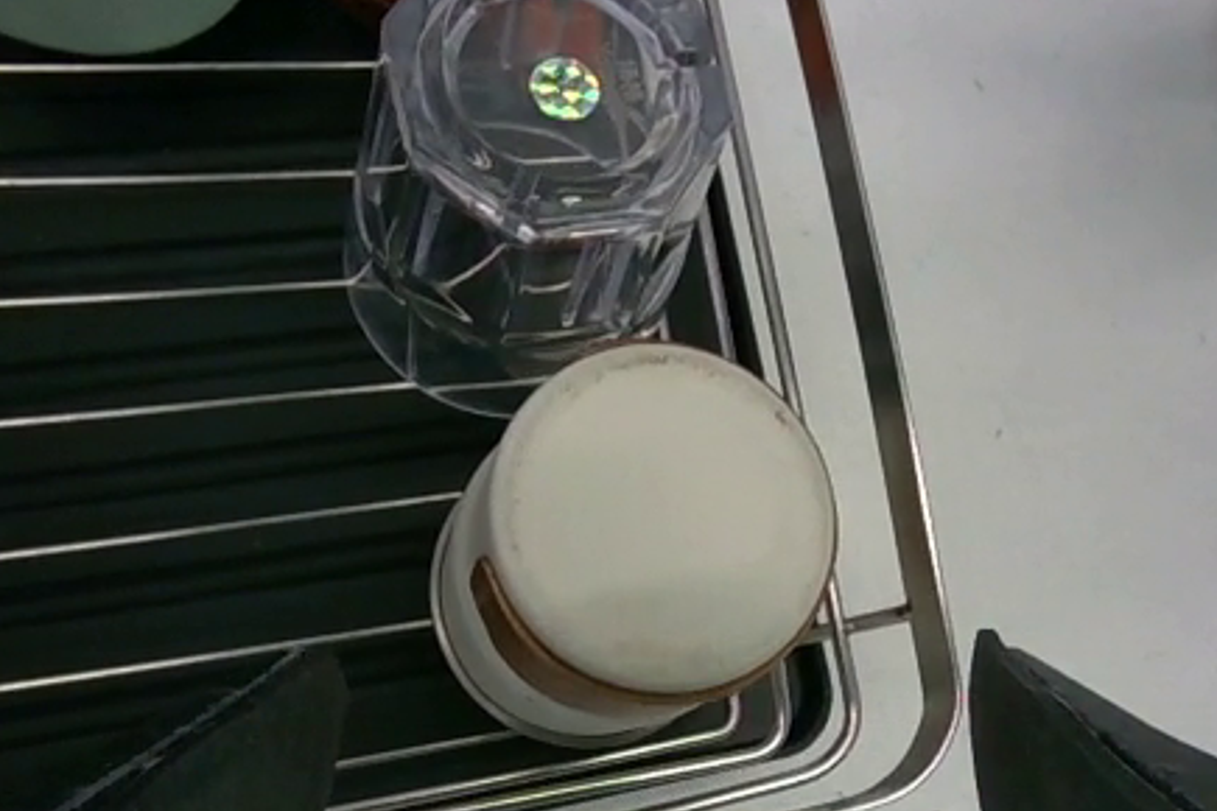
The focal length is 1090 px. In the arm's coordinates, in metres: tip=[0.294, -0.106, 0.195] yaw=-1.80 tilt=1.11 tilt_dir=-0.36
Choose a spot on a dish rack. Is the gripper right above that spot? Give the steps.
Dish rack: pixel (43, 543)
Spot straight below the gripper: (526, 755)
Offset right in the image ≈ -0.115 m
Offset up in the image ≈ 0.046 m
Image right, in the arm's axes = (cos(yaw), sin(yaw)) = (cos(-1.80), sin(-1.80)) = (-0.227, -0.974)
Image up, in the arm's axes = (-sin(yaw), cos(yaw)) = (0.974, -0.227)
Move = offset right × image right + offset up × image up = -0.115 × (-0.227, -0.974) + 0.046 × (0.974, -0.227) = (0.071, 0.102) m
New position = tip + move = (0.294, -0.106) + (0.071, 0.102) = (0.365, -0.004) m
Distance to move = √(0.071² + 0.102²) = 0.124 m
Lined up (within 0.02 m)? 0.124 ≥ 0.02, so no
